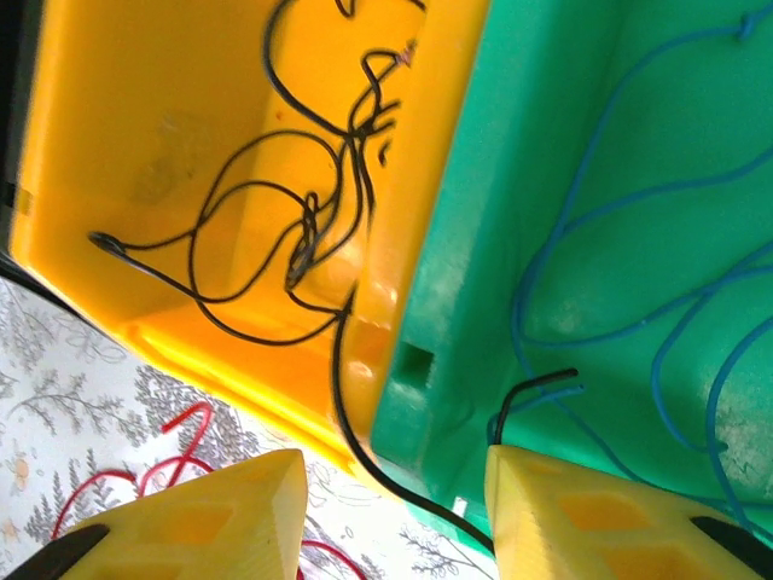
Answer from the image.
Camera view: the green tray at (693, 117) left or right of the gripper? right
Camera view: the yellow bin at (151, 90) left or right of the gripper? left
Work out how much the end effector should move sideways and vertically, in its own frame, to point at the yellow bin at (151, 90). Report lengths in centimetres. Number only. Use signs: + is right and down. [-7, -7]
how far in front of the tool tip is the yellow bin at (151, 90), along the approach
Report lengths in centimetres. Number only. 9
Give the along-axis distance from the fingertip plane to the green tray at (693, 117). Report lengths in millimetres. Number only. 62
